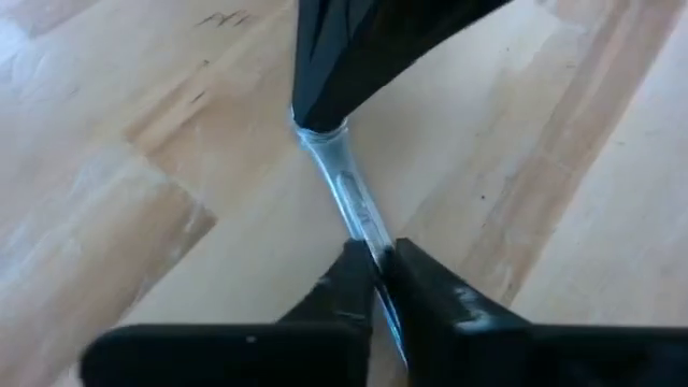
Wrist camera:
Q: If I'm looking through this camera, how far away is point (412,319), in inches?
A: Around 3.1 inches.
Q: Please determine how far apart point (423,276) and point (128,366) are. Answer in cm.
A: About 5.7 centimeters.
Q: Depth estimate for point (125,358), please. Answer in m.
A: Its depth is about 0.035 meters.
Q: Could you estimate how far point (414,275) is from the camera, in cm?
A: 7.8 centimeters or so.
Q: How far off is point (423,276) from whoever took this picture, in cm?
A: About 7.6 centimeters.
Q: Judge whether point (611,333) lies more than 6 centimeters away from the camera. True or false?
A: false
